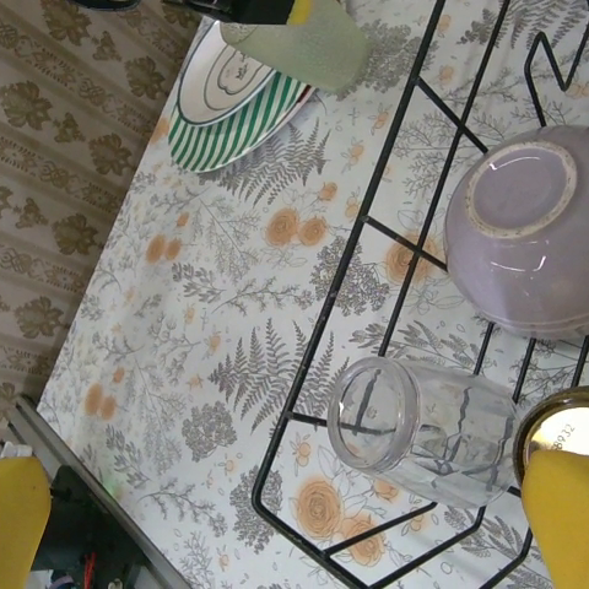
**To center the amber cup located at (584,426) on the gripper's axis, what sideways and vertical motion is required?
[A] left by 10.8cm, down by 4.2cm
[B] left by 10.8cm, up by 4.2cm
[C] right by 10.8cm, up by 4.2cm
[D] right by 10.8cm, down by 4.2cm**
D

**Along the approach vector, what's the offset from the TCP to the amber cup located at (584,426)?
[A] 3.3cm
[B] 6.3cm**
B

